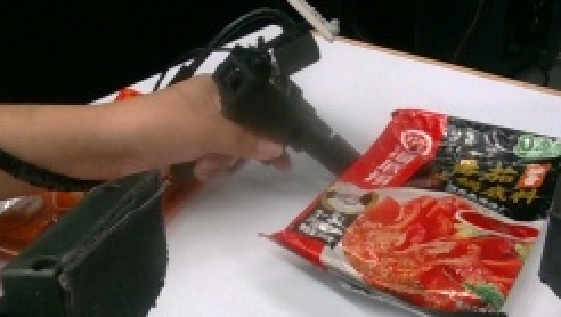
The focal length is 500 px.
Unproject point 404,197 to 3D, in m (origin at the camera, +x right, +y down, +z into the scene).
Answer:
(0.086, 0.027, 0.335)

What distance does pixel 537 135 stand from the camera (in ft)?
1.220

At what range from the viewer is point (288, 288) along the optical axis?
324 millimetres

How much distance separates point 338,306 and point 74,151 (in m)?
0.203

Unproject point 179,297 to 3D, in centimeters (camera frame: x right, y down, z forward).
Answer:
(-6.8, 9.4, 33.2)

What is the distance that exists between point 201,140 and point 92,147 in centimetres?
7.3

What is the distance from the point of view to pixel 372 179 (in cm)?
36.9

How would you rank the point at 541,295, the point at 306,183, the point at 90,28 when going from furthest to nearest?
the point at 90,28 → the point at 306,183 → the point at 541,295

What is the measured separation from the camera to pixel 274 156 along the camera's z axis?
1.227ft

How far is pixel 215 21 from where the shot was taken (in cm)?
147.5

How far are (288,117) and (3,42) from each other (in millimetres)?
990

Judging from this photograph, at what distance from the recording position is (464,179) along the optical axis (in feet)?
1.171

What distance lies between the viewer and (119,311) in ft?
0.259

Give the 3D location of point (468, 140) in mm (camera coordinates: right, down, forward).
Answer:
(147, -14, 381)

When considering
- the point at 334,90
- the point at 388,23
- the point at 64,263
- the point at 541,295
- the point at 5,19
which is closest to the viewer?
the point at 64,263

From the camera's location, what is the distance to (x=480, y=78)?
0.526 m

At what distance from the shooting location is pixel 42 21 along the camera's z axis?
3.736ft

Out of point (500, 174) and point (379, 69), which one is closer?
point (500, 174)

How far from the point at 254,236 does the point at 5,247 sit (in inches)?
7.54

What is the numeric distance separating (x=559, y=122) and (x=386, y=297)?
0.900 ft

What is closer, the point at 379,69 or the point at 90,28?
the point at 379,69

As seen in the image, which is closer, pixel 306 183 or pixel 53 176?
pixel 53 176

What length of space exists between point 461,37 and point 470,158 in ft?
4.500
